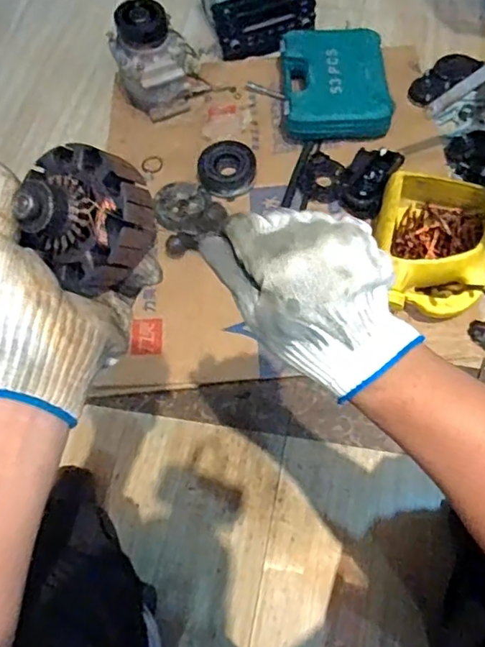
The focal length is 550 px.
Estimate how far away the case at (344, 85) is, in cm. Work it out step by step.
Opposite edges: (281, 93), (390, 93)
True span: about 21.1 cm
Span in the image = 390 - 281 = 109 px
Depth = focal length * true span / span in the image = 550 * 21.1 / 109 = 106.5 cm
